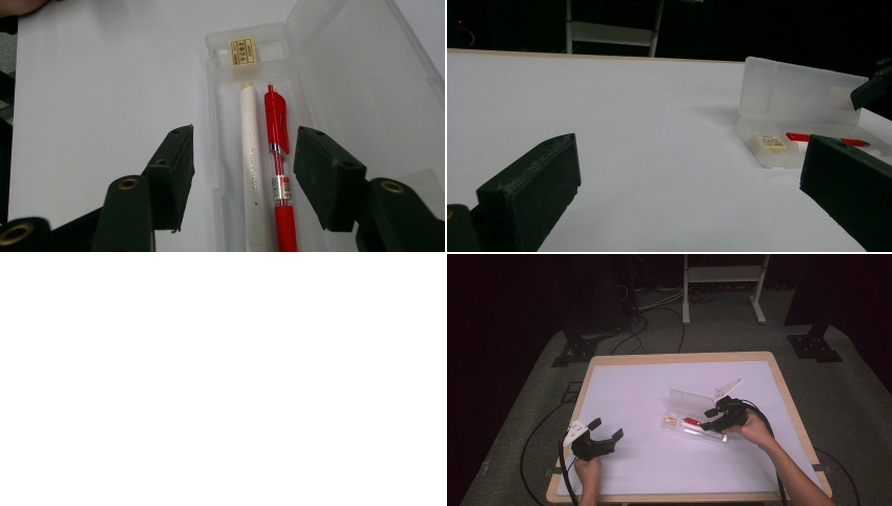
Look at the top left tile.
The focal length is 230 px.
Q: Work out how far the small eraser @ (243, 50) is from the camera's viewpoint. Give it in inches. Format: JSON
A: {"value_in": 7.9}
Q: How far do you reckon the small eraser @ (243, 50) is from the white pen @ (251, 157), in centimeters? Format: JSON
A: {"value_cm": 9.7}
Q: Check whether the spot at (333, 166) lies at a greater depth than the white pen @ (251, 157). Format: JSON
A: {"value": false}
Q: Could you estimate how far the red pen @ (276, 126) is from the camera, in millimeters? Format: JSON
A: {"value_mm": 168}
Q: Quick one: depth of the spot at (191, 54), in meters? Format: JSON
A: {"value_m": 0.225}
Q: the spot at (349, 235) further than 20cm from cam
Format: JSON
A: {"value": false}
